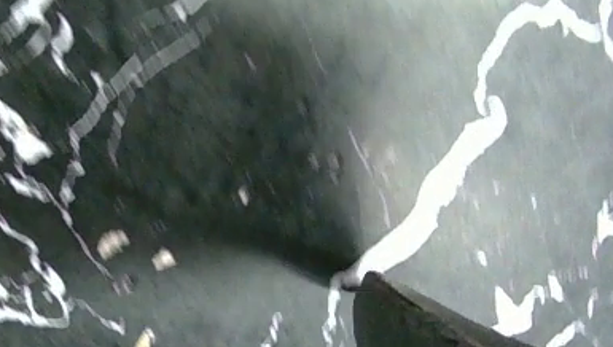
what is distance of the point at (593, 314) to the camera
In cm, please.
17.6 cm
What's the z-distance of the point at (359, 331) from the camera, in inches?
5.9 in
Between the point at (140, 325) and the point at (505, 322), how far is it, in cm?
8.5 cm
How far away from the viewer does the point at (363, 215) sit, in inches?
5.9 in
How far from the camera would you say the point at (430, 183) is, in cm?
14.9 cm
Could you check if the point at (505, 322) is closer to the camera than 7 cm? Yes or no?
no
